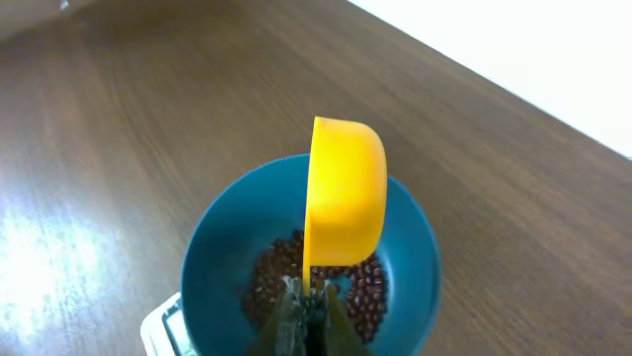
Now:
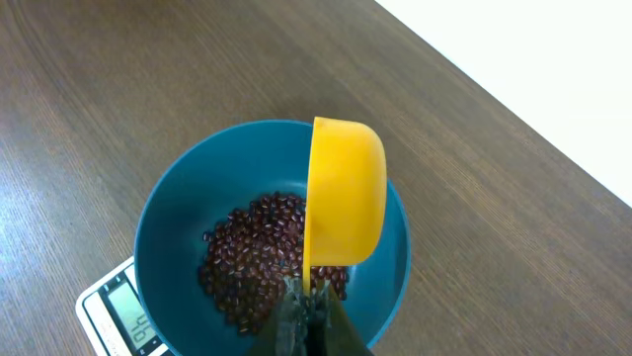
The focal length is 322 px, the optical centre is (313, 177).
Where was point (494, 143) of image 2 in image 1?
[556, 165]
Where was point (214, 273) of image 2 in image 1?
[256, 300]
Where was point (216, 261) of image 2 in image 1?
[258, 289]
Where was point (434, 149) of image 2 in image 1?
[485, 176]
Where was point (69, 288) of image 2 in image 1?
[139, 312]
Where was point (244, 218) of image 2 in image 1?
[284, 248]
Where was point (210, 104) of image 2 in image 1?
[261, 147]
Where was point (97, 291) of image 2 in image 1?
[159, 315]
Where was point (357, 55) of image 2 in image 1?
[399, 91]
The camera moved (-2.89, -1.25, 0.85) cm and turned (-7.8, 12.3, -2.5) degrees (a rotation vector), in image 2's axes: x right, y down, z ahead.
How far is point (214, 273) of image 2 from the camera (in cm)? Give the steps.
In image 1: (256, 300)
Lens distortion: small
Without the rotation = (256, 300) rotated by (7.8, -12.3, 2.5) degrees = (180, 254)
Parallax in x = 180 − 214 = -34 px
Pixels from centre = 180 − 313 = -133 px
Depth = (focal length × move right − pixels from centre × move ahead) / parallax = (322 × (-2.89) − (-133) × 0.85) / (-34) = (-930.58 − (-113.05)) / (-34) = -817.53 / (-34) = 24.0 cm
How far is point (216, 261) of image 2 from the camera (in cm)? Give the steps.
In image 1: (258, 289)
Lens distortion: small
Without the rotation = (258, 289) rotated by (7.8, -12.3, 2.5) degrees = (182, 243)
Parallax in x = 182 − 216 = -34 px
Pixels from centre = 182 − 313 = -131 px
Depth = (focal length × move right − pixels from centre × move ahead) / parallax = (322 × (-2.89) − (-131) × 0.85) / (-34) = (-930.58 − (-111.35)) / (-34) = -819.23 / (-34) = 24.1 cm
